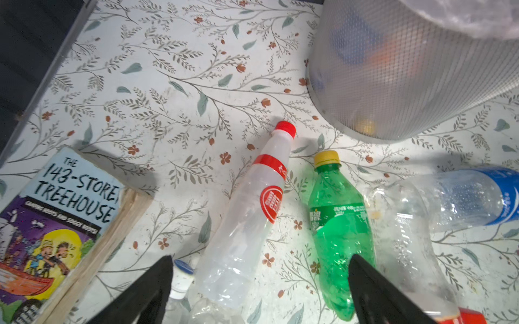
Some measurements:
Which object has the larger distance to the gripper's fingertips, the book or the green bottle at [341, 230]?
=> the book
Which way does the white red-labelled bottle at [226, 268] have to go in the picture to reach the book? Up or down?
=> up
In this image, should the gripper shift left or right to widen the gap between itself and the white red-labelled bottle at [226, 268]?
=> right
